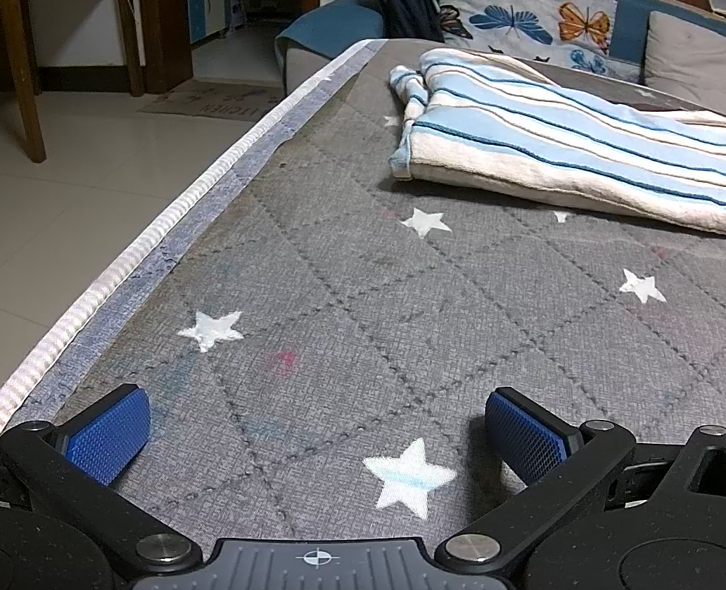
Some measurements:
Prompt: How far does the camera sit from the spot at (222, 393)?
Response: 16.6 centimetres from the camera.

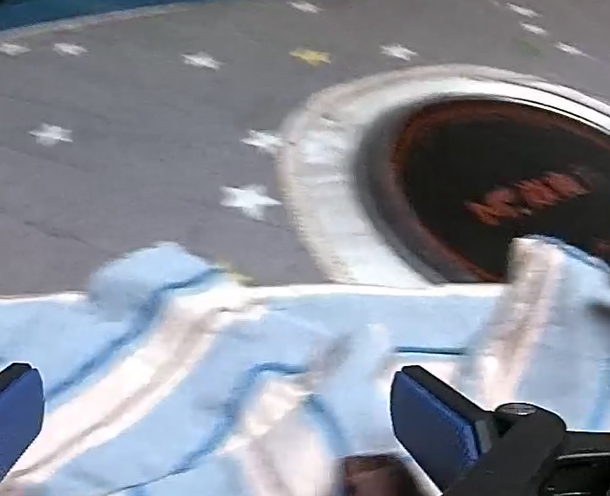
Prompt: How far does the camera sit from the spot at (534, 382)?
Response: 23.9 centimetres from the camera.

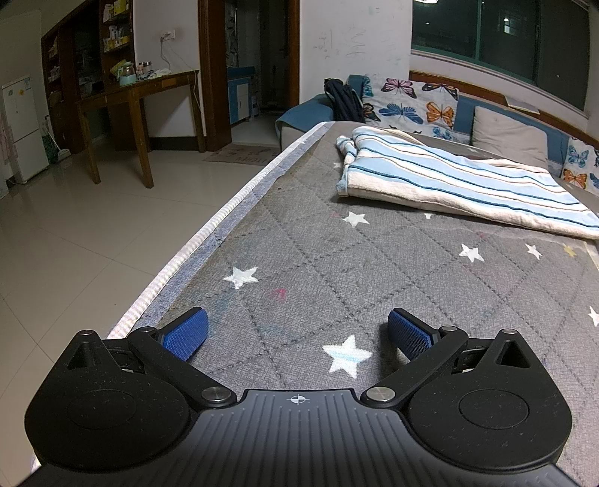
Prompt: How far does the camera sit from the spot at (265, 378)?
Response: 13.3 centimetres from the camera.

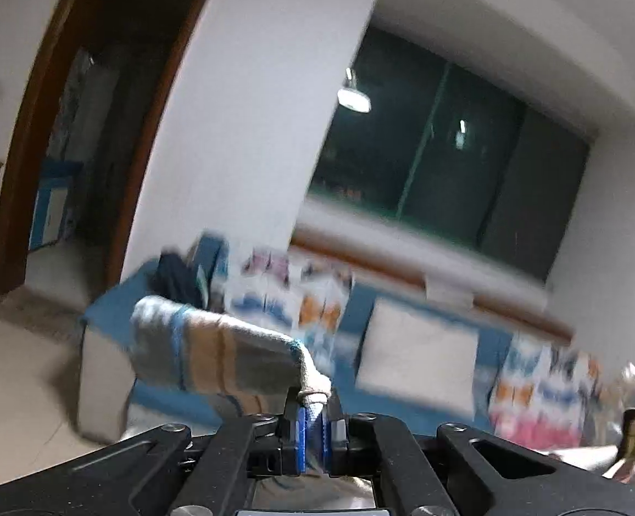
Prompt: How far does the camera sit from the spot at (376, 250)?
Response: 237.3 centimetres from the camera.

